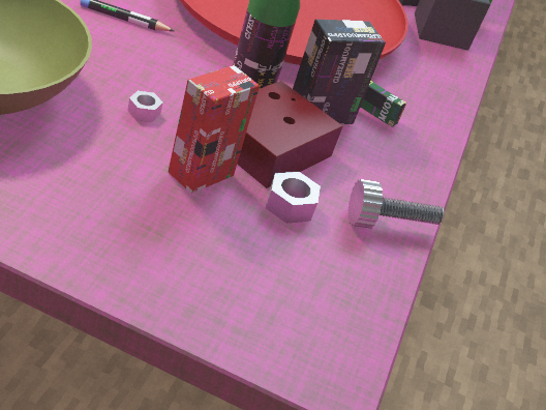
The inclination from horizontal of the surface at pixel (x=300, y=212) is 90 degrees.
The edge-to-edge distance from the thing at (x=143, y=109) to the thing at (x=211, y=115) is 6 cm.
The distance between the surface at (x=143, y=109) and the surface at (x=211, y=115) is 12 cm.
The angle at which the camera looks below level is 39 degrees.
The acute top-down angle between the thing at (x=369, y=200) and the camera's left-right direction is 3 degrees.
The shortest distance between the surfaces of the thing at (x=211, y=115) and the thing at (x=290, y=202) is 3 cm.
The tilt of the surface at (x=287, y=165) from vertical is 0 degrees.
